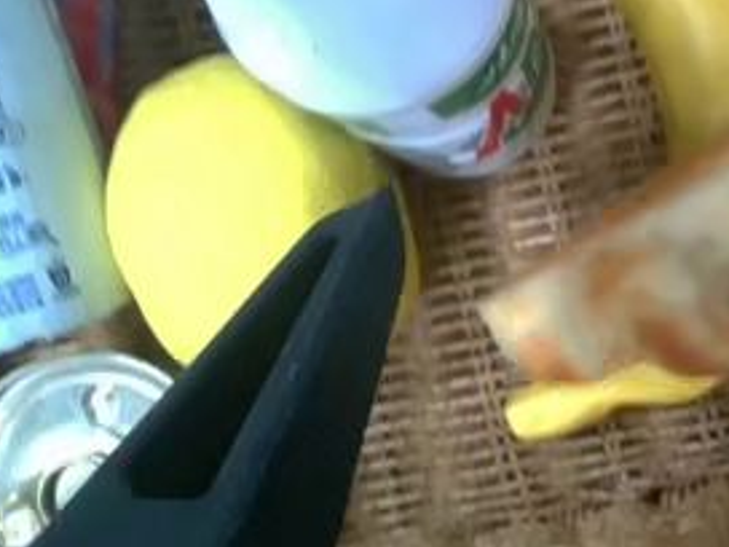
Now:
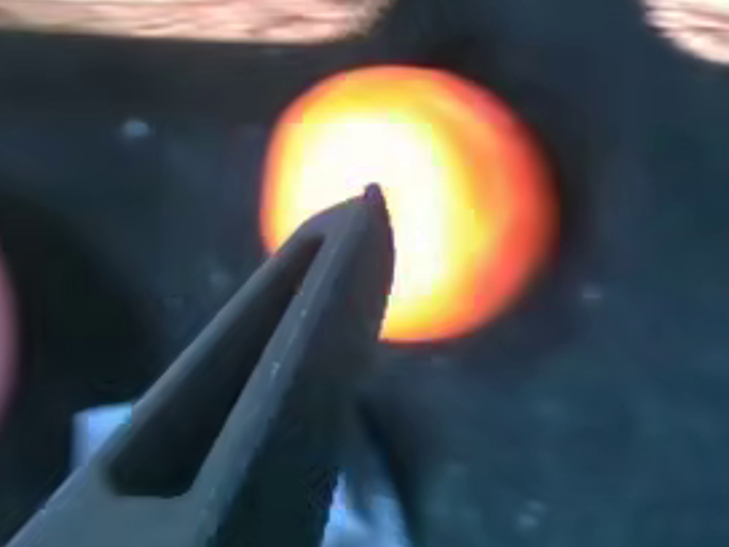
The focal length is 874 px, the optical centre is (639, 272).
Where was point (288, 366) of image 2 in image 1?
on the gripper
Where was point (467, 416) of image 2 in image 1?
out of view
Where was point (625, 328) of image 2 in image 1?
out of view
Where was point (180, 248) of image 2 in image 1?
out of view
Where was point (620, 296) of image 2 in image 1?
out of view
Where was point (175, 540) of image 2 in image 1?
on the gripper
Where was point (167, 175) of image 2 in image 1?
out of view
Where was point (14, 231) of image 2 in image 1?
out of view
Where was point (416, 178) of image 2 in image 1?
out of view
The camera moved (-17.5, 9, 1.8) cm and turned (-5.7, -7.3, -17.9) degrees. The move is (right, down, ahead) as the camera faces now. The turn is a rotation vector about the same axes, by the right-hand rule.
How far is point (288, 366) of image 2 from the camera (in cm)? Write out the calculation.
Same point in image 1: it moves with the camera, so can't triangulate
Depth by eye ~ 9.3 cm
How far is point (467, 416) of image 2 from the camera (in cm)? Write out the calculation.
Same point in image 1: out of view, so can't triangulate
Depth by eye ~ 27.4 cm
